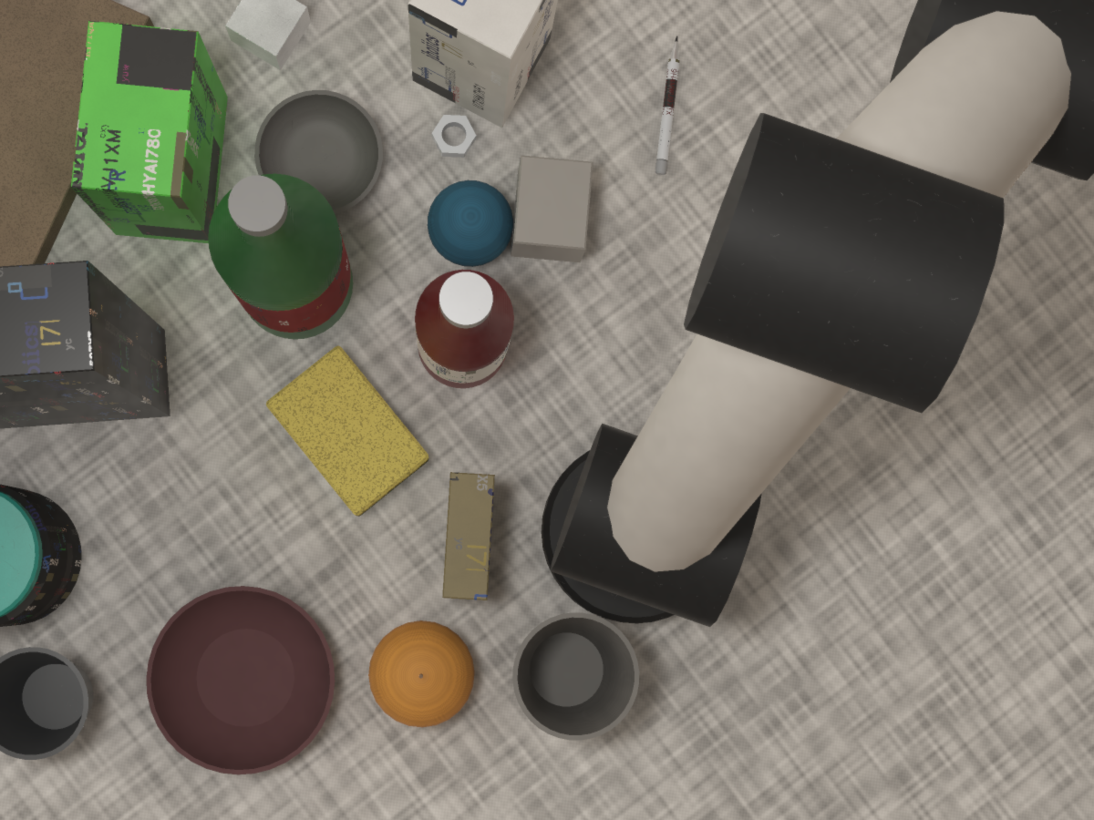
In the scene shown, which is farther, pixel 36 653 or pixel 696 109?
pixel 696 109

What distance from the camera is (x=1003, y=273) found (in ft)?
4.766

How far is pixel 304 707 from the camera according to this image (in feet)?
4.572

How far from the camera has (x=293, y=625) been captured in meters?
1.395

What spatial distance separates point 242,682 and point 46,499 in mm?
174

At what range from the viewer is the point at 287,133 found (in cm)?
143.1

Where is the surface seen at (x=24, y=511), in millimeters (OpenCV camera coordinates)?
(-311, 60, 1274)

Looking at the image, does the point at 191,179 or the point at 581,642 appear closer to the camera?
the point at 191,179

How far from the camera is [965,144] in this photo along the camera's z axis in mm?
884

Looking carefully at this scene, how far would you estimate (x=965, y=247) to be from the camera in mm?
811

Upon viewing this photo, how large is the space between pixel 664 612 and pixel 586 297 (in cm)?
21.9

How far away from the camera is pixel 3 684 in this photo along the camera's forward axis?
1.352 metres

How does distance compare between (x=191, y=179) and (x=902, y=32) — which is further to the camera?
(x=902, y=32)

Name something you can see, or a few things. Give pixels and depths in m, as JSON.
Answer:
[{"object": "box", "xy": [469, 536], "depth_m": 1.331}]

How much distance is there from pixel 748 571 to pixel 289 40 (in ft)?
1.527

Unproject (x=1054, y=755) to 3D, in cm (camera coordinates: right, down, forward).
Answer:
(33.8, 23.1, 142.8)

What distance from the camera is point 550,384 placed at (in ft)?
4.698

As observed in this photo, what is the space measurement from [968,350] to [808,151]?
65.8 cm
